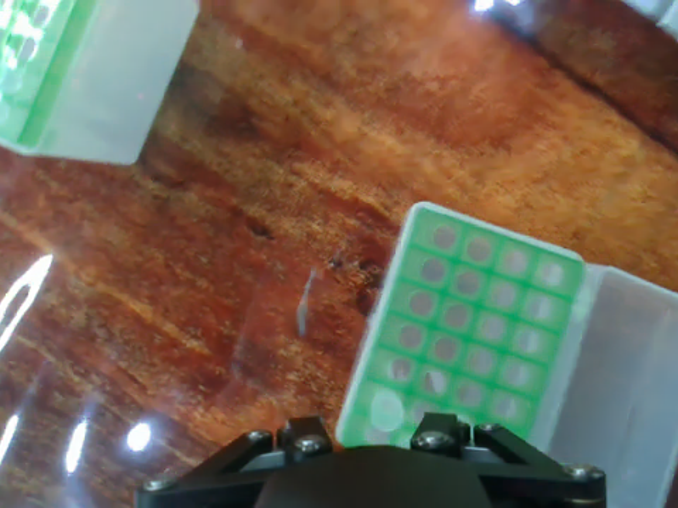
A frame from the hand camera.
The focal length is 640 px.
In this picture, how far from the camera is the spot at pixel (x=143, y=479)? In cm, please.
45.2 centimetres.

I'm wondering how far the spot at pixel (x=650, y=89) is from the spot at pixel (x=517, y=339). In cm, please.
23.0 centimetres.

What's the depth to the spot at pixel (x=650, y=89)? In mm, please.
418 millimetres.

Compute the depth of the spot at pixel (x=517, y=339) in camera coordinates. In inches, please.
11.8 inches.

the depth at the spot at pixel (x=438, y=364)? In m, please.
0.302 metres.

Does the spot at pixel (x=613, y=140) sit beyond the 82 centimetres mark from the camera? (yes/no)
No.

